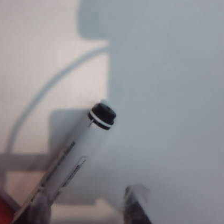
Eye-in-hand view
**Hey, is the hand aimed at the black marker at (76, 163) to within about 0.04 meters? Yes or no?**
Yes.

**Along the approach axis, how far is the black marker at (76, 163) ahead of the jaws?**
About 0.038 meters.

